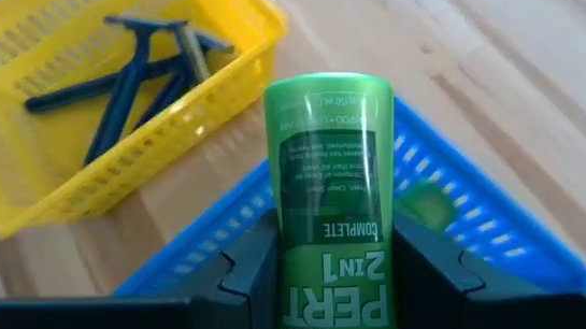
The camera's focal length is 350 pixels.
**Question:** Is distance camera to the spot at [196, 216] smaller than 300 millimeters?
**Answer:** yes

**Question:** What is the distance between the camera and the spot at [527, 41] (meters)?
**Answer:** It's 0.197 meters away.

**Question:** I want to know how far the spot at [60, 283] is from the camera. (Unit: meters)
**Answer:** The depth is 0.188 meters.

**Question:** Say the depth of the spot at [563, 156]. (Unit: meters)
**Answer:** The camera is 0.177 meters from the spot at [563, 156].

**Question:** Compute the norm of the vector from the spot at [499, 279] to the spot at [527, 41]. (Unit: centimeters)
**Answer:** About 19.0 centimeters.

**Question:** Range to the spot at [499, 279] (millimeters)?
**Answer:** Looks like 64 millimeters.

